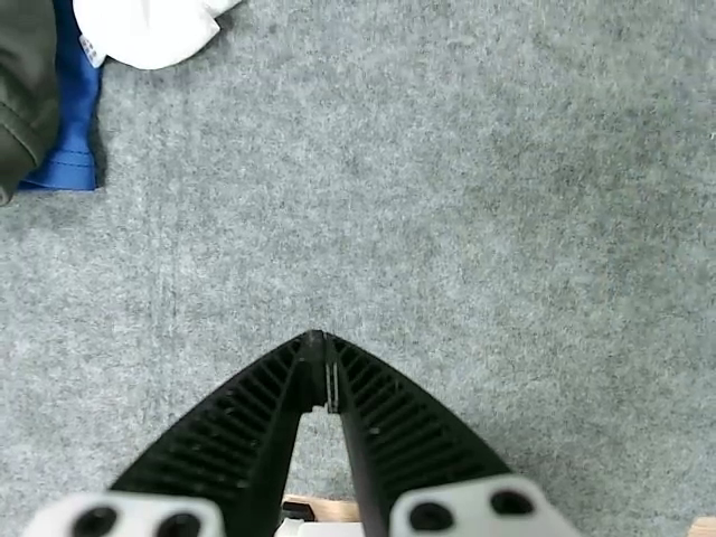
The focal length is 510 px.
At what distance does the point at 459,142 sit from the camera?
0.234 m

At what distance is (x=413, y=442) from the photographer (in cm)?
9.1

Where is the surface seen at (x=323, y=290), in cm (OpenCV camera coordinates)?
(-1.1, 1.3, 24.6)

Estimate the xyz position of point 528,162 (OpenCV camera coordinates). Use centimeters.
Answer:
(8.4, -4.6, 23.5)

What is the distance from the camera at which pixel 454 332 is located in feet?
0.812

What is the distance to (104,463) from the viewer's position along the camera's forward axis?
26.3cm

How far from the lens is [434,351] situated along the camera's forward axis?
249mm

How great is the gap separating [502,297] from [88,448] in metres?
0.222

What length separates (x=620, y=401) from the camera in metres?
0.251

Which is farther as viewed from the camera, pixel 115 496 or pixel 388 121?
pixel 388 121

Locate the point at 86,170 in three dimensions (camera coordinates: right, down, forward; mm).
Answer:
(-115, -41, 228)

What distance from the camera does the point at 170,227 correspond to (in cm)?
24.3

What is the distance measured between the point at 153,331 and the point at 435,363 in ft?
0.457

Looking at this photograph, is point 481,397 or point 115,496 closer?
point 115,496

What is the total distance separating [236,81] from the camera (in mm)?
232

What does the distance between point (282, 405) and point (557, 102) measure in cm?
19.5

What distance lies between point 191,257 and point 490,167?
147mm

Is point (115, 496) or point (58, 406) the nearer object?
point (115, 496)

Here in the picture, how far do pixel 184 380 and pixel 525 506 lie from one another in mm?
210

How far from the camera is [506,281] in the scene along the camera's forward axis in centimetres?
24.3

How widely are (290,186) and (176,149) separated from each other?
5.5 centimetres
